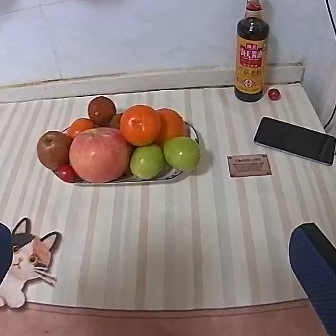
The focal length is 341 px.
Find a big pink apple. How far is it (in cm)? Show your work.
Pixel: (98, 154)
Opposite edges: (69, 161), (131, 149)
Apparent size = sqrt((131 - 69)^2 + (161 - 149)^2) = 63 px
Actual size ≈ 9.9 cm
Depth = focal length * actual size / apparent size = 341 * 9.9 / 63 = 53.6 cm
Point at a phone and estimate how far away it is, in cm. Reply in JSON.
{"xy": [295, 140], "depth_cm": 60.2}
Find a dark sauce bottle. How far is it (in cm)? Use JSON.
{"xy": [251, 49], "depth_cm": 61.4}
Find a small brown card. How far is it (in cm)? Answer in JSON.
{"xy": [249, 165], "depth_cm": 58.2}
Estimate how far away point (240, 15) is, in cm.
63.9
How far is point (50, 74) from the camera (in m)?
0.75
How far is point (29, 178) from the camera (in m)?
0.61
